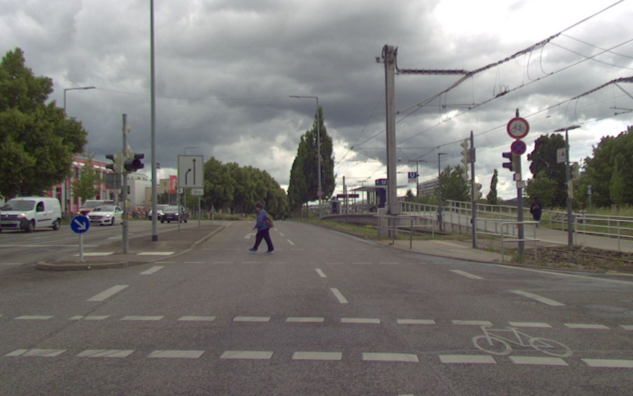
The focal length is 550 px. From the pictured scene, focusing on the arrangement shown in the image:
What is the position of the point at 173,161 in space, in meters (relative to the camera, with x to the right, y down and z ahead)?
(-6.92, -1.75, 27.07)

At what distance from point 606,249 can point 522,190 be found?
4016 cm

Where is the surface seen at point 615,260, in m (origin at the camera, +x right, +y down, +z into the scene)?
(8.24, 1.66, 14.77)

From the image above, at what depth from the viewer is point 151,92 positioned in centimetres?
1953

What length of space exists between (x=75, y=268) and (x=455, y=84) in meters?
18.8

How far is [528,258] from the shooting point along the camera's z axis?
14.7m

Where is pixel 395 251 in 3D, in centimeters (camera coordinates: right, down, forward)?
(257, 167, 1758)

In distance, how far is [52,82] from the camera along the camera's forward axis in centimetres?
4166

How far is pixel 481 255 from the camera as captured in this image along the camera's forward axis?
1600 cm

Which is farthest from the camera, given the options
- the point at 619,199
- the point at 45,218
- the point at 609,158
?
the point at 609,158

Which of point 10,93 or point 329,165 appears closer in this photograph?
point 10,93

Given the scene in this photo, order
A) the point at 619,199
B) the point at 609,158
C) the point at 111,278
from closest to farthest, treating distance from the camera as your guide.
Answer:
the point at 111,278
the point at 619,199
the point at 609,158

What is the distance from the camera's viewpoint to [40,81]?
42.1 m

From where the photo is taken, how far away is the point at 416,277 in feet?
37.2

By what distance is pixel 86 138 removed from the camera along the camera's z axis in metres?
44.4

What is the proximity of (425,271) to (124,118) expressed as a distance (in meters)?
9.47

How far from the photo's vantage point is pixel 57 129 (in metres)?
42.7

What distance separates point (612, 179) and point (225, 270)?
47.5m

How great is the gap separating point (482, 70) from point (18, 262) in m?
17.7

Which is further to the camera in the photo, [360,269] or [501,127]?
[501,127]

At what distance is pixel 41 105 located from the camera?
41.4 m

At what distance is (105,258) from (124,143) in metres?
3.23

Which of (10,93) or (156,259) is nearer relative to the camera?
(156,259)
